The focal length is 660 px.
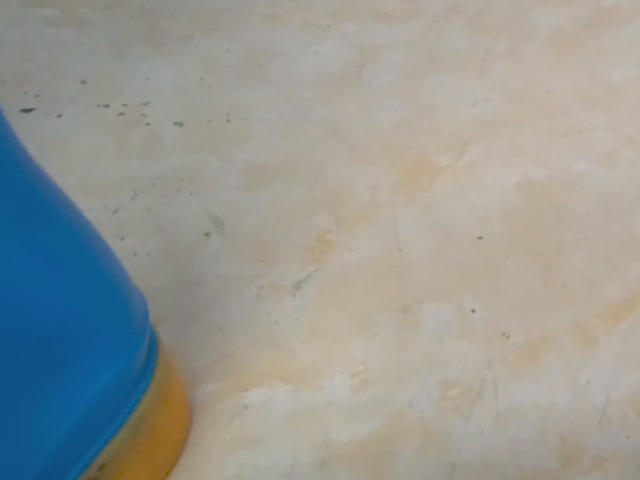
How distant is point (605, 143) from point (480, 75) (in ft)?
0.22

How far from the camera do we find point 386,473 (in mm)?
183

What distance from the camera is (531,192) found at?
0.763 ft

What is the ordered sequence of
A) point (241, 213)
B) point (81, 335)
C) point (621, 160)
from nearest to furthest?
point (81, 335)
point (621, 160)
point (241, 213)

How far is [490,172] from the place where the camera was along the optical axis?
0.24 m

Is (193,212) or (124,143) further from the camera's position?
(124,143)

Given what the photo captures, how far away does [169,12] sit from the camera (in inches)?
14.16

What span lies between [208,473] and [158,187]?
0.11m

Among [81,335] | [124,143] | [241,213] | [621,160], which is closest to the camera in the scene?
[81,335]

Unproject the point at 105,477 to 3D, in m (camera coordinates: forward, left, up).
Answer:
(0.190, 0.048, -0.055)

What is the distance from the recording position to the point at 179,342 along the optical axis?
230 mm

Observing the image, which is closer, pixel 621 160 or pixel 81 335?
pixel 81 335

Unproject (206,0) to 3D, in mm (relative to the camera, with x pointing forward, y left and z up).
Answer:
(361, 49, 109)

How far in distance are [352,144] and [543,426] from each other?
13.5cm

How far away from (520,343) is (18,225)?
0.13 m

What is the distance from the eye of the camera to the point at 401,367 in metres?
0.20

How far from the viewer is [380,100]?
0.28m

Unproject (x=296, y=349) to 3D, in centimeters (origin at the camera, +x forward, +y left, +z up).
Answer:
(21.6, 0.5, -3.1)

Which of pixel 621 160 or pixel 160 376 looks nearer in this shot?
pixel 160 376

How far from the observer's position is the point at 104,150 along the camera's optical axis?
299 mm

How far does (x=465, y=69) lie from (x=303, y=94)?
6.9 cm

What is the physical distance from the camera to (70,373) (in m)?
0.18

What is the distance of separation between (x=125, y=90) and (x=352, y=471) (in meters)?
0.20
